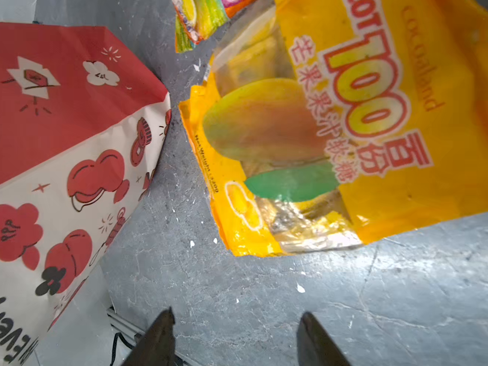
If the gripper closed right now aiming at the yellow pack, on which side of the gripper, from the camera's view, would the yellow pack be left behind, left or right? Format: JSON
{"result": "right"}

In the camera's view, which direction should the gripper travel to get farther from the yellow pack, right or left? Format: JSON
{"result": "left"}

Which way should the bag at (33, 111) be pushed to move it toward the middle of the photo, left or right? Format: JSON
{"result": "right"}

